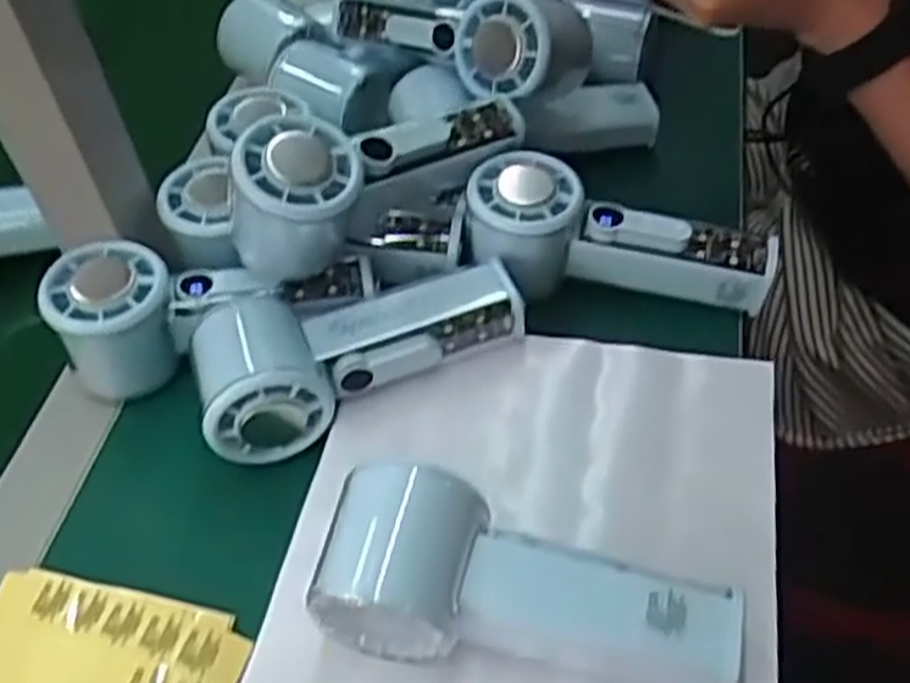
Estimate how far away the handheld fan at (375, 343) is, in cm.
44.3
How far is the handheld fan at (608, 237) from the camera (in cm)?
47.5
